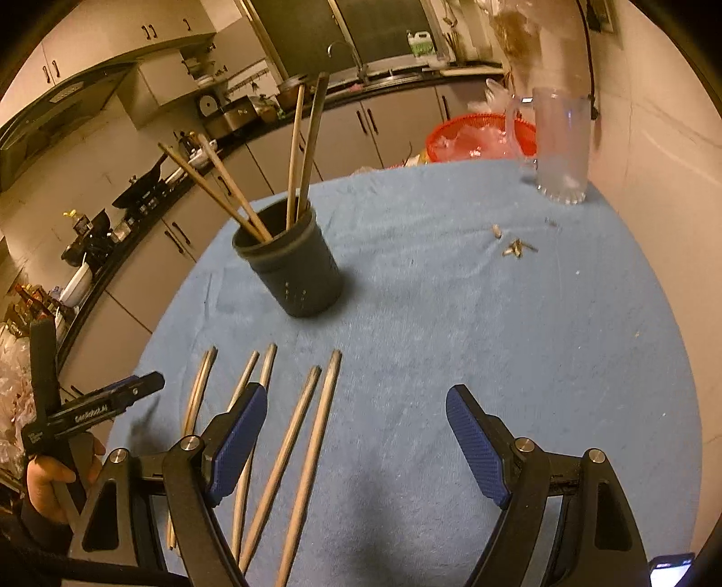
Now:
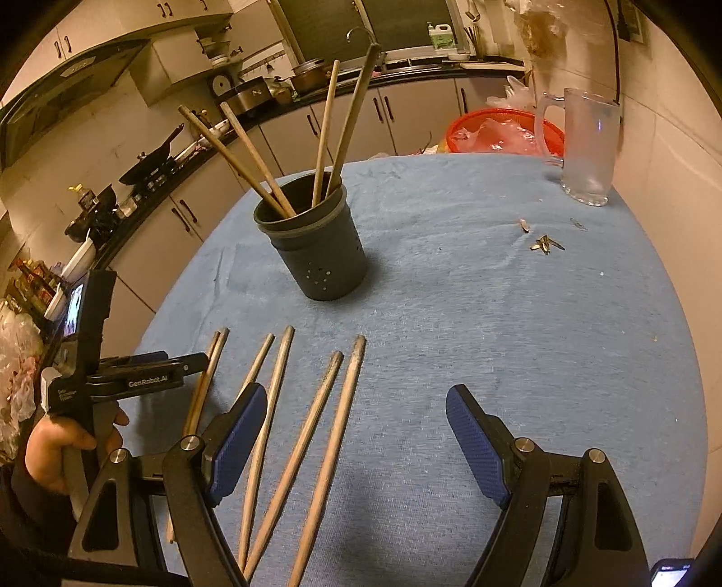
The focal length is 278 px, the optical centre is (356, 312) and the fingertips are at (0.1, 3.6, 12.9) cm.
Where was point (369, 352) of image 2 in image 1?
[344, 365]
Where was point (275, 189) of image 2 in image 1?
[251, 215]
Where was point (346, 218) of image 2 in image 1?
[318, 239]
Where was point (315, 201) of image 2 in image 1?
[288, 224]
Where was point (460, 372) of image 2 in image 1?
[430, 380]
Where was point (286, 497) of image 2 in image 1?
[271, 503]
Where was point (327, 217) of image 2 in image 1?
[298, 240]
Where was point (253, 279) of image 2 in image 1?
[240, 299]
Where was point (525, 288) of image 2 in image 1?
[497, 294]
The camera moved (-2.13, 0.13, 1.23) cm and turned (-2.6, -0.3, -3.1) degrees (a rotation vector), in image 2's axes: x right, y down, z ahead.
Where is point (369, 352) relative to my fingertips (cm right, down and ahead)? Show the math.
In image 1: (344, 365)
Lens distortion: small
With the camera's turn undone = (344, 365) rotated by (2.6, 0.3, 3.1) degrees = (343, 351)
Shift in x = 343 - 369 = -26 px
Pixels from centre = 343 - 356 = -13 px
Depth = (focal length * move right - pixels from centre * move ahead) / shift = (278 * (-2.13) - (-13) * 1.23) / (-26) = (-592.14 - (-15.99)) / (-26) = -576.15 / (-26) = 22.2 cm
Right of the camera = (x - centre x) * depth / focal length = (369 - 356) * 22.2 / 278 = 1.0 cm
Down from the camera = (y - centre y) * depth / focal length = (352 - 312) * 22.2 / 278 = 3.2 cm
Offset = (right, down, depth) - fingertips = (1.0, 3.2, 22.2) - (0.1, 3.6, 12.9) = (0.9, -0.4, 9.3) cm
Between the fingers? no
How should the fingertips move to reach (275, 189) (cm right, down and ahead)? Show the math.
In image 1: (251, 215)
Lens distortion: too large to triangulate
Estimated depth ~ 23.2 cm
Right of the camera ~ -7.5 cm
Down from the camera ~ -11.4 cm
Offset = (right, down, depth) - fingertips = (-7.5, -11.4, 23.2) - (0.1, 3.6, 12.9) = (-7.6, -15.0, 10.3) cm
Between the fingers? no
